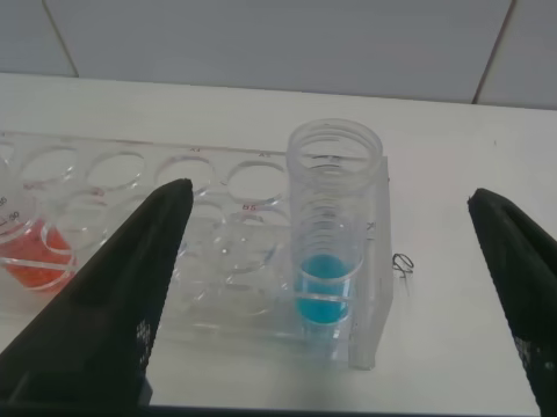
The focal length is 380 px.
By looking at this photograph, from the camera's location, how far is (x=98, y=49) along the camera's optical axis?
14.71 inches

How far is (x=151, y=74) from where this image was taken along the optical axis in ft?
1.261

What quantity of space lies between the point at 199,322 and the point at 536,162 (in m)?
0.283

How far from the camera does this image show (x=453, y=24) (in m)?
0.301

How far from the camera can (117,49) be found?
14.57 inches

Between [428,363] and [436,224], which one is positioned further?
[436,224]

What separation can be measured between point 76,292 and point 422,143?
0.294 metres

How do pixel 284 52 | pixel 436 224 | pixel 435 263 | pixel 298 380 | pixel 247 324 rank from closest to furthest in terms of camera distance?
1. pixel 298 380
2. pixel 247 324
3. pixel 435 263
4. pixel 436 224
5. pixel 284 52

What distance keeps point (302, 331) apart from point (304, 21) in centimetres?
25.6

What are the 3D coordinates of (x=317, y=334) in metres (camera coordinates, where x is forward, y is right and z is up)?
(0.201, 0.021, -0.068)

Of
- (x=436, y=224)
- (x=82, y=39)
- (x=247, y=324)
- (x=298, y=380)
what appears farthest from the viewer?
(x=82, y=39)

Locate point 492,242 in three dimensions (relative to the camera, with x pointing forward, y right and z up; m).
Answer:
(0.100, 0.059, -0.009)

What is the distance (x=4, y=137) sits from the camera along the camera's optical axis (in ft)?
1.105

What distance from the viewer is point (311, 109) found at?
35.1 cm

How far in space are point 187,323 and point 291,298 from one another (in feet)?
0.194

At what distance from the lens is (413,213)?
0.852ft

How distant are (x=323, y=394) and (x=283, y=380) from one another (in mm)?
21

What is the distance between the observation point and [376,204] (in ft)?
0.878

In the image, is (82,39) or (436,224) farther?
(82,39)

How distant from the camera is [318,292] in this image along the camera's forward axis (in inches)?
6.39

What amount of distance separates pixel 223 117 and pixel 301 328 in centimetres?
21.5

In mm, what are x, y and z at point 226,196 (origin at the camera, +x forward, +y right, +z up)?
(266, -36, 8)

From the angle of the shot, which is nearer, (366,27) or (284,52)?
(366,27)
